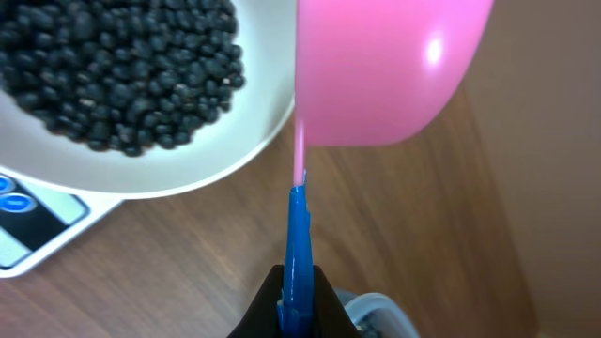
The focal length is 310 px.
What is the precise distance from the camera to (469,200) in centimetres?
44.2

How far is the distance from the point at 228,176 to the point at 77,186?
139 millimetres

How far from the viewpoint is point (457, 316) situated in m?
0.459

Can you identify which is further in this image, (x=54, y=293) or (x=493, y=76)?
(x=493, y=76)

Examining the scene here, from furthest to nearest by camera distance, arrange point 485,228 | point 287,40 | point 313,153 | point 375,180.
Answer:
point 485,228 > point 375,180 > point 313,153 > point 287,40

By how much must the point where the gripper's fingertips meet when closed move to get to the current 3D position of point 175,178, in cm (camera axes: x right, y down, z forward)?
(-5.8, -3.0, 5.1)

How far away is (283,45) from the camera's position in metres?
0.169

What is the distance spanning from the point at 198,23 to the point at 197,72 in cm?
2.8

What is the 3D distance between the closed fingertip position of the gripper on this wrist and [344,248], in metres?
0.242

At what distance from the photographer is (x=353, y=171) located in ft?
1.060

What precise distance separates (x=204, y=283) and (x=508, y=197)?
469mm

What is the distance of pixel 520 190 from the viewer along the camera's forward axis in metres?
0.450

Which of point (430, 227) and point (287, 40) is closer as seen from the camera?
point (287, 40)

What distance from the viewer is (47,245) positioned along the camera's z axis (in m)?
0.180

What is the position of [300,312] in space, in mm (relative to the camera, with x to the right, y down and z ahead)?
(1, 31, 66)

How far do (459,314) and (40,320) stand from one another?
50.8cm

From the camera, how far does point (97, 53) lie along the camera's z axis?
0.489ft

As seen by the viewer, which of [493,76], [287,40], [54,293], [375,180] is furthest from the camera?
[493,76]

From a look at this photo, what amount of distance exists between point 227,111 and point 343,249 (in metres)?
0.204

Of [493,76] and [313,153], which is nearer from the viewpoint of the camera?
[313,153]

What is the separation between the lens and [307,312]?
2.62 inches

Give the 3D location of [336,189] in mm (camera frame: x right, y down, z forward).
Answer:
(40, 21, 313)

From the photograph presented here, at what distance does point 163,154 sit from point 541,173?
0.469 meters

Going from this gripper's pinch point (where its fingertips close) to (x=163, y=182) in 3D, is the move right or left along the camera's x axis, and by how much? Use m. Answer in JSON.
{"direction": "left", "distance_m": 0.062}

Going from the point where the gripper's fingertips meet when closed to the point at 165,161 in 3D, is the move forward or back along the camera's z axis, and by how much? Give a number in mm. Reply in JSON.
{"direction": "forward", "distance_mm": 72}

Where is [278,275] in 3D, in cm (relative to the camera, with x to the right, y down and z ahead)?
(-0.5, 2.9, 8.2)

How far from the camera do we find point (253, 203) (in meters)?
0.267
